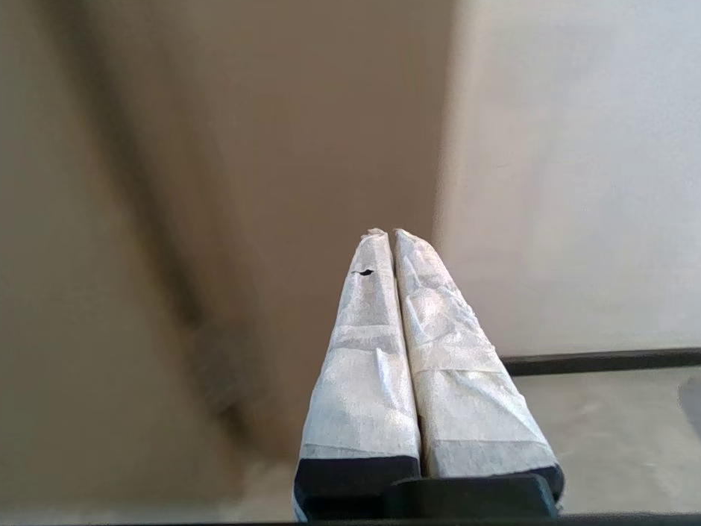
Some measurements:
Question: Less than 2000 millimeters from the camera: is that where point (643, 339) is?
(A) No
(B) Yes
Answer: B

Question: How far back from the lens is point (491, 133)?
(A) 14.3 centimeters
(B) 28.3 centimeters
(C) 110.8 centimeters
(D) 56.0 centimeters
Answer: D

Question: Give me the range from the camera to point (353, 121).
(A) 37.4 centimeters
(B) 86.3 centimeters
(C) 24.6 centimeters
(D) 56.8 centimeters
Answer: A

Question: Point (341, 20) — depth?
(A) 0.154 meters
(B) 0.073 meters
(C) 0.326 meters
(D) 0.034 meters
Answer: C

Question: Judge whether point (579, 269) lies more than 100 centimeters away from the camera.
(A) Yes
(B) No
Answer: B

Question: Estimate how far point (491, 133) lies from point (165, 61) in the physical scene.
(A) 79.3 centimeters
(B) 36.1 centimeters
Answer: B

